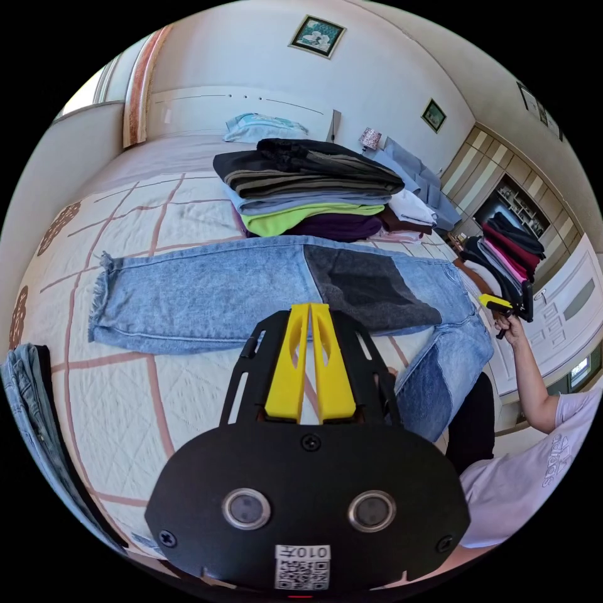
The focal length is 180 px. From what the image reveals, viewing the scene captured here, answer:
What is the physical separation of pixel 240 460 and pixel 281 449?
0.045 feet

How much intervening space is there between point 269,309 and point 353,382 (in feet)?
0.77

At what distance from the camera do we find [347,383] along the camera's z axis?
2.81 inches

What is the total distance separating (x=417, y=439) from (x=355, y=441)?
2.3cm

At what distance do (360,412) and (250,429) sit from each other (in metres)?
0.04

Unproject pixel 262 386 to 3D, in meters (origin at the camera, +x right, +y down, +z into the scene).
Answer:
(-0.019, 0.033, 0.069)

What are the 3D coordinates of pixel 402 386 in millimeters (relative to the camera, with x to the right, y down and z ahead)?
(201, 163, 314)

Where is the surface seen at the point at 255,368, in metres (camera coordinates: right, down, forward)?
(-0.024, 0.028, 0.077)

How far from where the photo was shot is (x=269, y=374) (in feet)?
0.25

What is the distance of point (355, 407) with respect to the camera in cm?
6.3

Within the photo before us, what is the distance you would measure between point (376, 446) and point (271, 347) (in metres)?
0.06

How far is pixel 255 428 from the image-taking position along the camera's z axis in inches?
1.95

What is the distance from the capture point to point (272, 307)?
29.4 centimetres

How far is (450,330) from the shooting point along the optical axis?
450mm

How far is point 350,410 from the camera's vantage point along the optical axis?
0.06m

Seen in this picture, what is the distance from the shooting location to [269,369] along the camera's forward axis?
7.7cm

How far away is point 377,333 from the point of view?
344 mm
